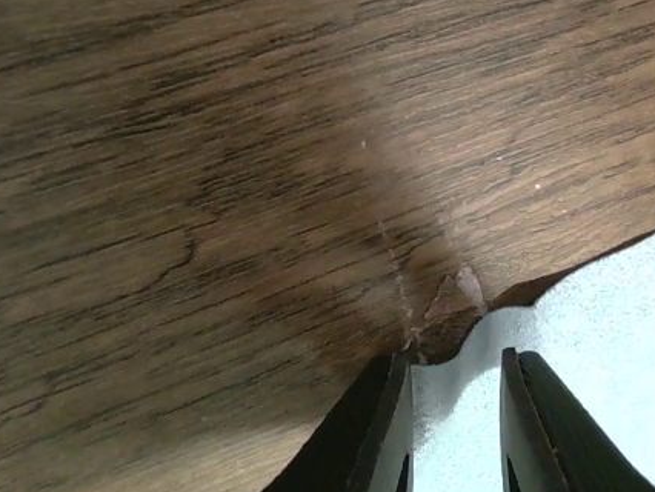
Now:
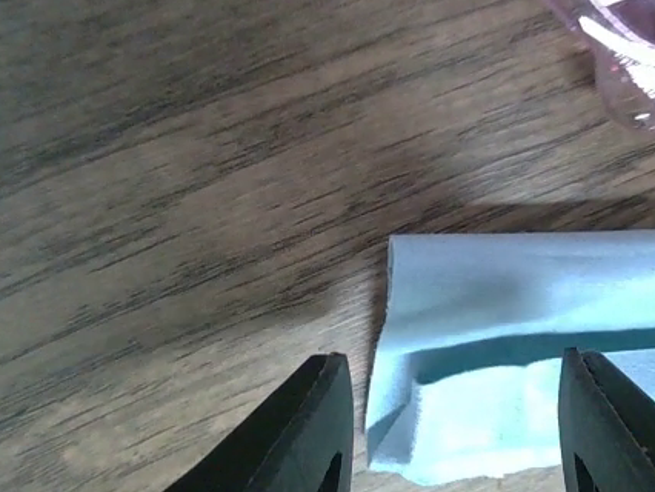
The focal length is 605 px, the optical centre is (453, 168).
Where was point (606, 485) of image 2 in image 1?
on the gripper
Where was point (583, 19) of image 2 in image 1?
out of view
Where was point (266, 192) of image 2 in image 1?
out of view
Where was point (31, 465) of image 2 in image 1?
out of view
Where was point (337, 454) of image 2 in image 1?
on the gripper
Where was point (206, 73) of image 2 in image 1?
out of view
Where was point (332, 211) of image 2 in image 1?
out of view
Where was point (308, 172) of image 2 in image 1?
out of view
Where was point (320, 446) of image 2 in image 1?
on the gripper
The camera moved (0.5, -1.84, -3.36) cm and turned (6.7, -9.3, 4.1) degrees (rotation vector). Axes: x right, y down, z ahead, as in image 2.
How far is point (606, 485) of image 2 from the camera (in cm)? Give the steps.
Match in image 1: it moves with the camera, so can't triangulate
Depth by eye ≈ 7.0 cm
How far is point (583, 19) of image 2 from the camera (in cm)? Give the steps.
Match in image 1: out of view, so can't triangulate
Depth by eye ≈ 8.7 cm
